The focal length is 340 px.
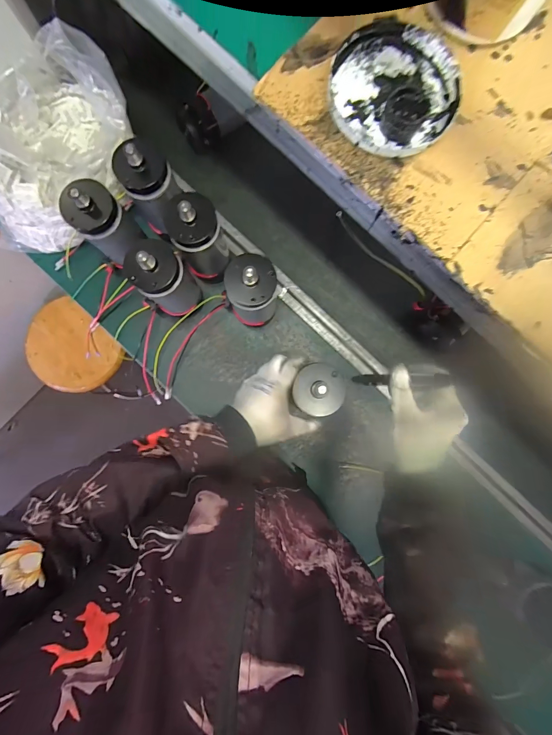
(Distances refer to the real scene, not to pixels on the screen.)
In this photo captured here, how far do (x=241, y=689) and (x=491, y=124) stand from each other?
0.494m

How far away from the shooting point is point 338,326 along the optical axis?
0.721 meters

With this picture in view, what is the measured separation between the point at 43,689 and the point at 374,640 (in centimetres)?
21.0

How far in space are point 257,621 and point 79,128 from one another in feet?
2.794

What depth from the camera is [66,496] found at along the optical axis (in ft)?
1.130

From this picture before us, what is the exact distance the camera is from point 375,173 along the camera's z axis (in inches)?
12.55

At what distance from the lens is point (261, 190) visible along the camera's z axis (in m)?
0.803

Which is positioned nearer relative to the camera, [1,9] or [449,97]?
[449,97]

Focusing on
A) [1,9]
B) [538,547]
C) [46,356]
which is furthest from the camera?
[46,356]

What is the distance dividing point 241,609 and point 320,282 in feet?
2.039

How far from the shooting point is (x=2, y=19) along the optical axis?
1.787 feet

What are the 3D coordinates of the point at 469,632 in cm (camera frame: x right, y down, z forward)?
(19.5, 26.8, 34.7)

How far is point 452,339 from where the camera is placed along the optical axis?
0.662 meters

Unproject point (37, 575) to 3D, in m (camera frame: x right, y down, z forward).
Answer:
(-0.187, 0.164, 0.270)

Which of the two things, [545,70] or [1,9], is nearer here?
[545,70]

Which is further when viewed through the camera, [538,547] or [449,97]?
[538,547]

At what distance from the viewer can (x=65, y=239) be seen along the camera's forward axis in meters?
0.671

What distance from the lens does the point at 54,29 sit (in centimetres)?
53.3

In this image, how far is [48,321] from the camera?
96.9 centimetres

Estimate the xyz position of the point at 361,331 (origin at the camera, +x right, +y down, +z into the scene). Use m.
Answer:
(0.180, -0.075, 0.726)

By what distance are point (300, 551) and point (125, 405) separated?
1.409 meters

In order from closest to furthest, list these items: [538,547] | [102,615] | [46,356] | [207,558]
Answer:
[102,615] < [207,558] < [538,547] < [46,356]

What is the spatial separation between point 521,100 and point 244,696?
0.533 m
